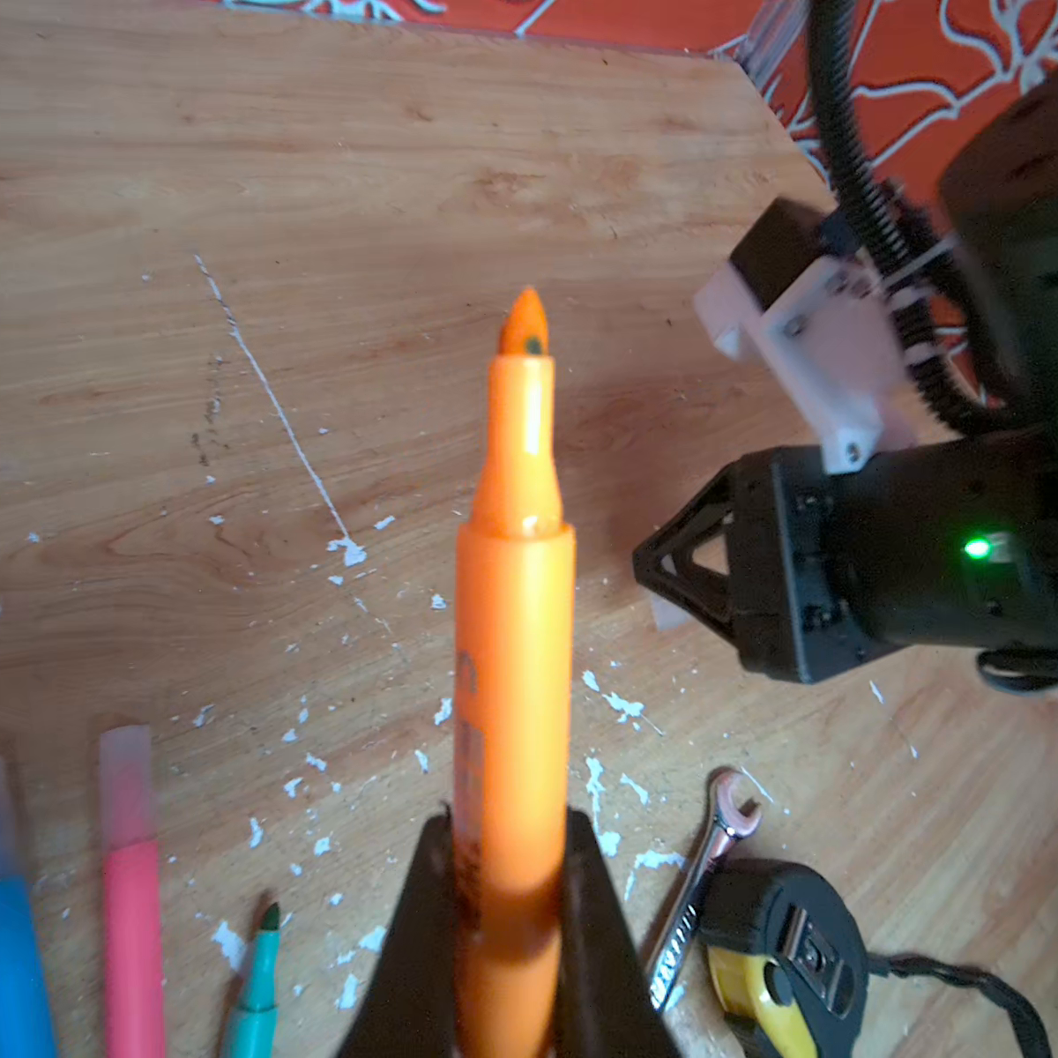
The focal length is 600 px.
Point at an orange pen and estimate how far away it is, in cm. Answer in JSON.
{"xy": [512, 538], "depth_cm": 6.9}
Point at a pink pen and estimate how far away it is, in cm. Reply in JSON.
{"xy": [124, 747], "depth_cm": 20.3}
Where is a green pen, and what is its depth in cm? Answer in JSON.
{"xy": [254, 1016], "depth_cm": 18.3}
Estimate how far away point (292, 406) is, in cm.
28.8
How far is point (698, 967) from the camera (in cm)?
24.4
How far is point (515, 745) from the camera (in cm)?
7.1
